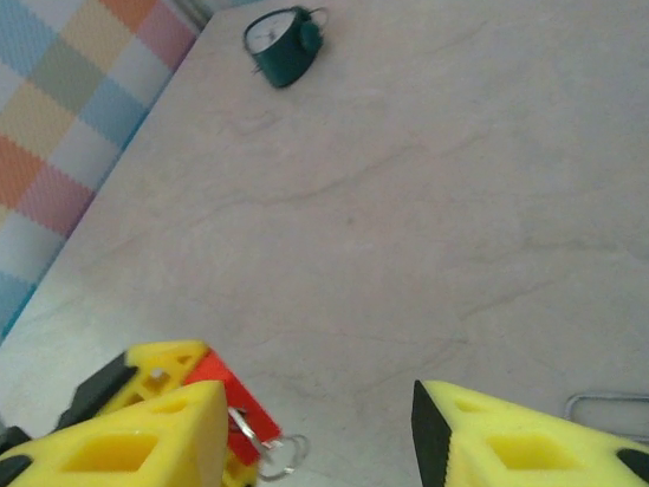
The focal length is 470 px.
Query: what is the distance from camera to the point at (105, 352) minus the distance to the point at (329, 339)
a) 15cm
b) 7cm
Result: a) 15cm
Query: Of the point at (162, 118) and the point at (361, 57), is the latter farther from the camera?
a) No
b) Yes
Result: a) No
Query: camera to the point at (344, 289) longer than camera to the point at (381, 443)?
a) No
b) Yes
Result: b) Yes
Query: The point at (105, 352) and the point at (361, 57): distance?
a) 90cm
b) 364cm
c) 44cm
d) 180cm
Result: c) 44cm
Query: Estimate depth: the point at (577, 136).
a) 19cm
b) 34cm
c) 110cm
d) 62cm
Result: b) 34cm
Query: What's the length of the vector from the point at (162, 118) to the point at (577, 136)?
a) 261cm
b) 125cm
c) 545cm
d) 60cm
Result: d) 60cm
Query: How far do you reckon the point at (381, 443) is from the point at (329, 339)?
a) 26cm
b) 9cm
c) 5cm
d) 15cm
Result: b) 9cm
